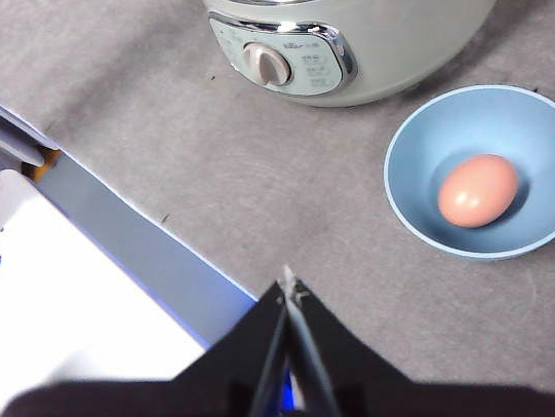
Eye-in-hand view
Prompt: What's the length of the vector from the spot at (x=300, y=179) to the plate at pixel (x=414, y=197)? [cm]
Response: About 10.7 cm.

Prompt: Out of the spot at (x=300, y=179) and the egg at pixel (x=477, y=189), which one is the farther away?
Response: Probably the spot at (x=300, y=179).

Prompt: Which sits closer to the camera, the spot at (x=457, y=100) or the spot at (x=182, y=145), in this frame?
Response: The spot at (x=457, y=100), it seems.

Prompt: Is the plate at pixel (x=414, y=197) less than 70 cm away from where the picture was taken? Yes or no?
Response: Yes.

